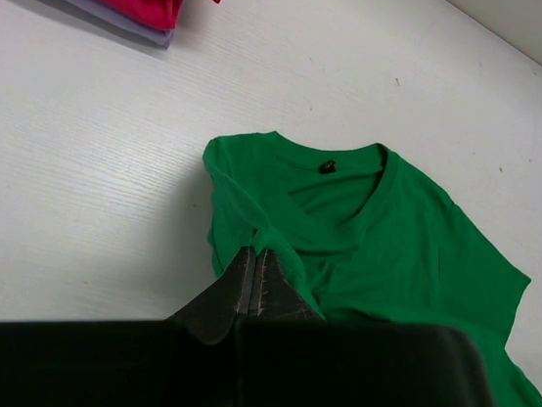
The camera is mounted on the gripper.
true distance point 523,402 to point 526,186 (inches): 11.7
viewer distance to the collar @ 343,161 (inches): 16.3
point 436,137 distance to camera (inches): 19.6
d(the collar @ 343,161, point 436,137) (inches): 6.5
camera proximity point 523,402 vs point 519,123: point 523,402
real distance point 275,100 to point 83,269 (inches): 9.6
which farther point 526,186 vs point 275,100: point 526,186
3D dist point 523,83 to point 519,123 (inches): 2.9
